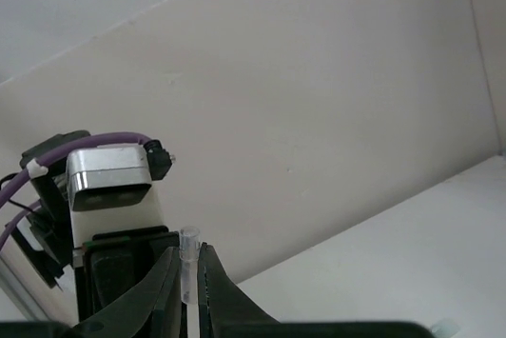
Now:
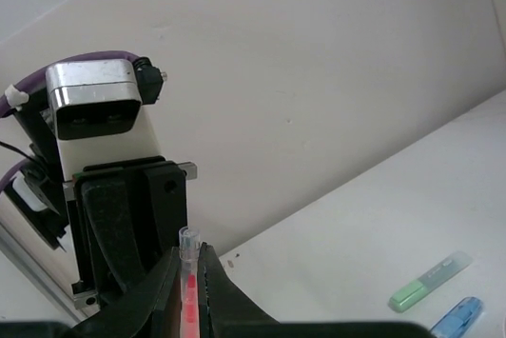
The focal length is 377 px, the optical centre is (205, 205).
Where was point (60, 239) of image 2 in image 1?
[58, 279]
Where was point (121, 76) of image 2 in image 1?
moved
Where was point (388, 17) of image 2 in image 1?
[389, 80]
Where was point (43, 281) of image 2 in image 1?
[33, 310]
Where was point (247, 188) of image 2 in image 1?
[244, 231]
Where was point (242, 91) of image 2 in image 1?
[245, 139]
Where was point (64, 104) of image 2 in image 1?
moved
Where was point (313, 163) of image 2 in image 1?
[309, 211]
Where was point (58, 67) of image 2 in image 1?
moved
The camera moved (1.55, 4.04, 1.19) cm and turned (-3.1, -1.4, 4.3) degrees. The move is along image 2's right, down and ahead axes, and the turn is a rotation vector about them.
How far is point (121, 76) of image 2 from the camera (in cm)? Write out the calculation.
Same point in image 1: it moved, so can't triangulate
Estimated depth: about 18.4 cm
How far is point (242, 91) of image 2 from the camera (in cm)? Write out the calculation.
Same point in image 1: (245, 139)
Lens distortion: small
Without the rotation = (245, 139) rotated by (3.1, 1.4, -4.3) degrees = (249, 114)
Shift in y = 114 - 91 = 23 px
Pixels from centre = 114 - 205 = -91 px
Depth = (focal length * move down - pixels from centre * move ahead) / shift = (377 * 4.04 - (-91) * 1.19) / 23 = (1523.08 - (-108.29)) / 23 = 1631.37 / 23 = 70.9 cm
